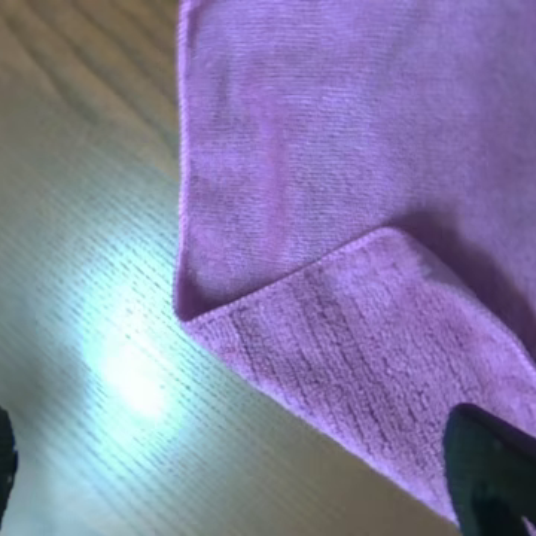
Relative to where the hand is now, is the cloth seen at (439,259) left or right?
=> right
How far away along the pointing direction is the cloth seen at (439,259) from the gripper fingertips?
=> 11.0 cm
